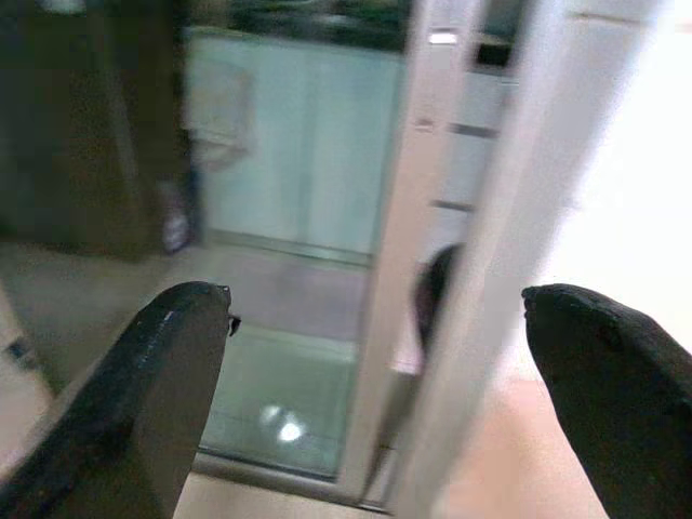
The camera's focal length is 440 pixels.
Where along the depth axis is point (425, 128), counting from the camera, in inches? 17.1
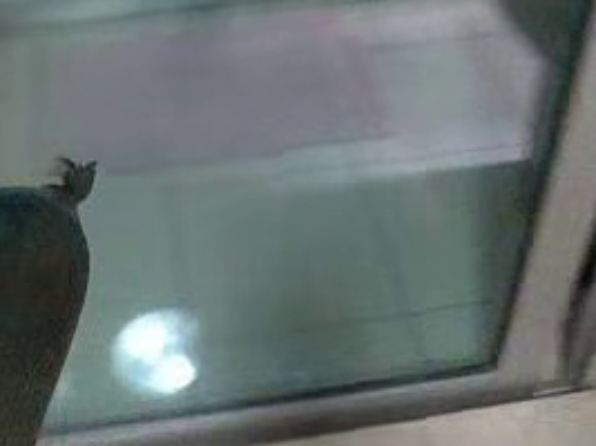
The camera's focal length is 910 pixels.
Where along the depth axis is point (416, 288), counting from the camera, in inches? 35.8
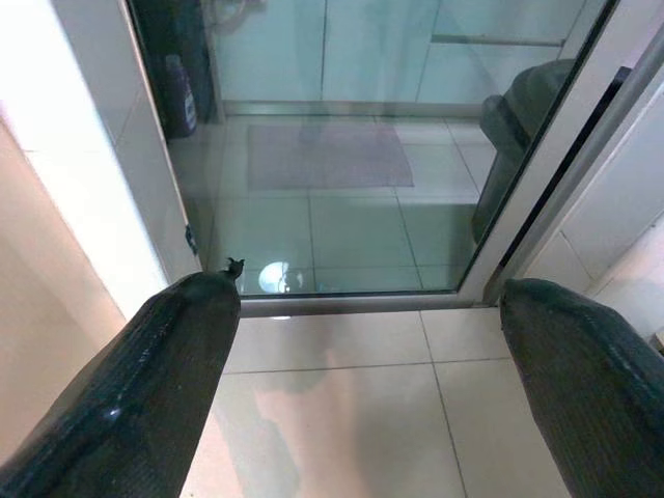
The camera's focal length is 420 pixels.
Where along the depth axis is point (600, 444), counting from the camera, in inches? 2.6
